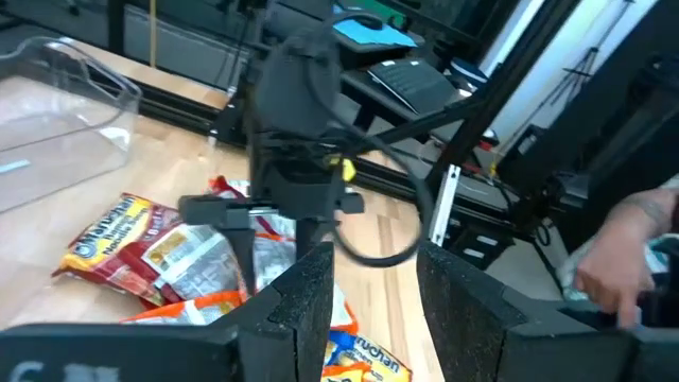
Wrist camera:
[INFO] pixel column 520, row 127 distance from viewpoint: 3231 mm
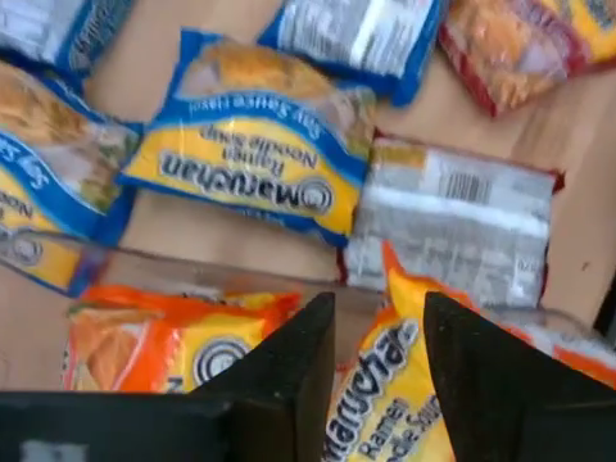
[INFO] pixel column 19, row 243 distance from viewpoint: 269 mm
